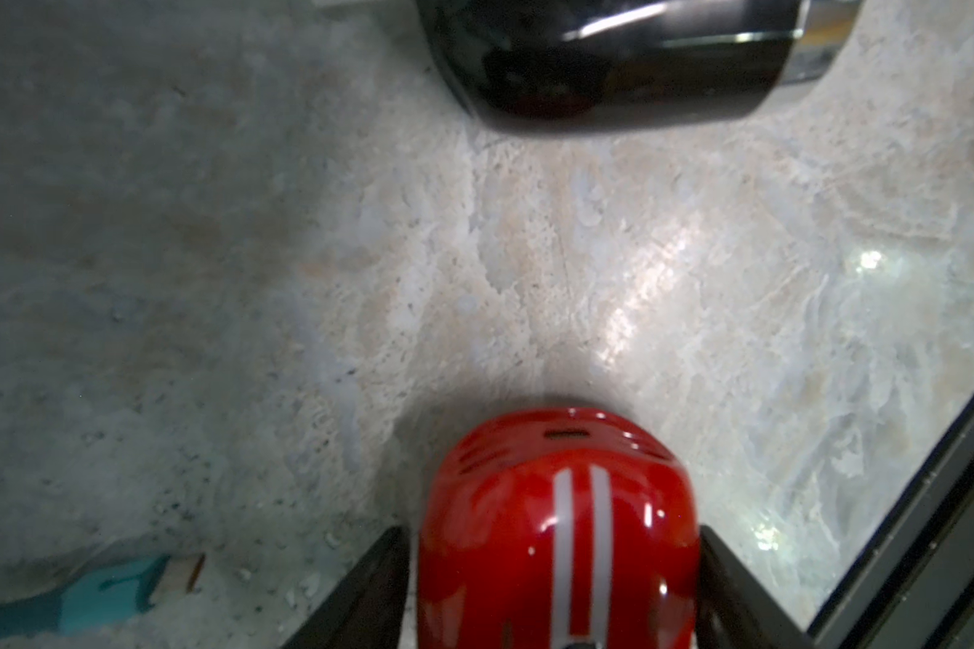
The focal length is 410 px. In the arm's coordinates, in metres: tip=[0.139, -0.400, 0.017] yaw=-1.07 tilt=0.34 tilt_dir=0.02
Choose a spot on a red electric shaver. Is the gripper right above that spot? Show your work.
Red electric shaver: at (559, 504)
Going straight down, the gripper lands at: (547, 539)
Offset right in the image ≈ -0.002 m
Offset up in the image ≈ 0.024 m
Image right, in the arm's axes = (cos(yaw), sin(yaw)) = (cos(-1.07), sin(-1.07)) = (0.480, -0.877)
Image up, in the arm's axes = (-sin(yaw), cos(yaw)) = (0.877, 0.480)
Move = offset right × image right + offset up × image up = -0.002 × (0.480, -0.877) + 0.024 × (0.877, 0.480) = (0.020, 0.013) m
Target = tip + move = (0.139, -0.400) + (0.020, 0.013) = (0.159, -0.387) m
Distance to move = √(0.020² + 0.013²) = 0.024 m
Lined up (within 0.02 m)? 0.024 ≥ 0.02, so no
